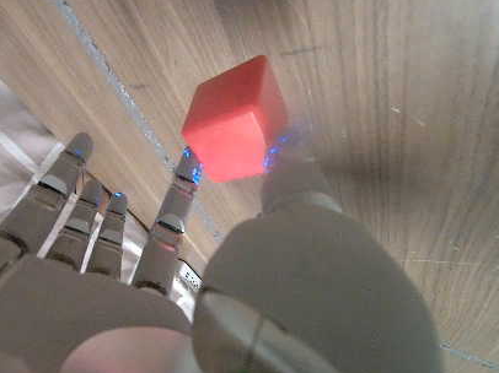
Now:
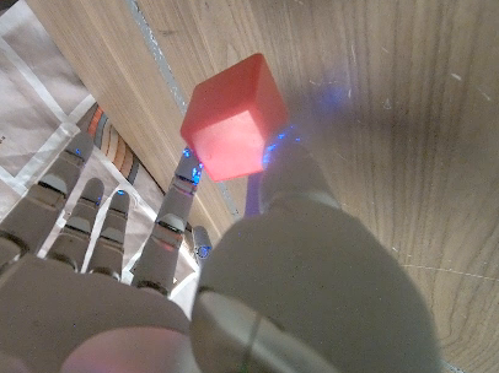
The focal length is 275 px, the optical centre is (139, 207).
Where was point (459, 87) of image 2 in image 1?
[398, 117]
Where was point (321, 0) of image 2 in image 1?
[278, 57]
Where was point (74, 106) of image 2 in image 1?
[44, 155]
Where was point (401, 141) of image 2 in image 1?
[359, 161]
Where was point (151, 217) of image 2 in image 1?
[134, 251]
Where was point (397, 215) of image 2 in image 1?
[364, 220]
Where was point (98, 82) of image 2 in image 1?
[67, 130]
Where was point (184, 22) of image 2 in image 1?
[155, 77]
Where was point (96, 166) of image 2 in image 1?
hidden
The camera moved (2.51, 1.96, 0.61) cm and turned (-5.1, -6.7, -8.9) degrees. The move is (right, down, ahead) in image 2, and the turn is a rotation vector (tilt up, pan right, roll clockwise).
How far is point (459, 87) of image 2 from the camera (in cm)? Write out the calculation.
Same point in image 1: (398, 117)
Lens distortion: small, but non-square pixels can throw off triangulation
Estimated depth ≈ 15.3 cm
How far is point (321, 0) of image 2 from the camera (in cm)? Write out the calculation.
Same point in image 1: (278, 57)
Lens distortion: small, but non-square pixels can throw off triangulation
Estimated depth ≈ 16.7 cm
